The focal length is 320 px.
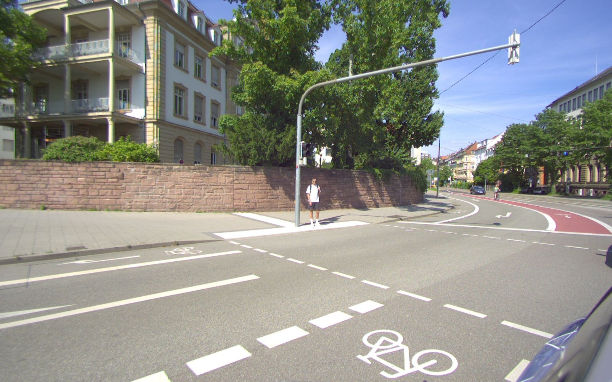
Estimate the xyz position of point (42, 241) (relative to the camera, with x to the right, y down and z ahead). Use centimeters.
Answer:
(-644, 128, 787)

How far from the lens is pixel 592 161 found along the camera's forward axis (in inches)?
2063

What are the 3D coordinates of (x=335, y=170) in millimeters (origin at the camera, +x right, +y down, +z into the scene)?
(1958, -978, 18663)

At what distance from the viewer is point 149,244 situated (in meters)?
7.94

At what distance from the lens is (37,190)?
47.1 feet

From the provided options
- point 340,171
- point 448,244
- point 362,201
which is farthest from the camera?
point 362,201

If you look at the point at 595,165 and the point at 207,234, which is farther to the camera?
the point at 595,165

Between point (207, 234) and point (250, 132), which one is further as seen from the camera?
point (250, 132)

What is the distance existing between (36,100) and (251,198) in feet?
92.5

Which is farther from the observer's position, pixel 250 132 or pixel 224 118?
pixel 224 118

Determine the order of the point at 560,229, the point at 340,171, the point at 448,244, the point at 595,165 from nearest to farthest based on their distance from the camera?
the point at 448,244, the point at 560,229, the point at 340,171, the point at 595,165

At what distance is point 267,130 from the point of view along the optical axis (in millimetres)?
15854

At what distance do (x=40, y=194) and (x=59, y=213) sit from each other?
213cm

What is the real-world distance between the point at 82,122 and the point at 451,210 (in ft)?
97.6

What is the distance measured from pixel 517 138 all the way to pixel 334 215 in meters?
74.7

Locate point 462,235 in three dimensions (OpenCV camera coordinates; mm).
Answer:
(5238, 1511, 10298)

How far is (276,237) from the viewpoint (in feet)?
31.8

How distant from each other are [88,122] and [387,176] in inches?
990

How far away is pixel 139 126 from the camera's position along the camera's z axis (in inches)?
1055

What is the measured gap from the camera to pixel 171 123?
28059mm

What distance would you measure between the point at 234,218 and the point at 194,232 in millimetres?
3587

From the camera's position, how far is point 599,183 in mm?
54233

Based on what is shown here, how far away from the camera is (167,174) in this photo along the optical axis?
15079mm
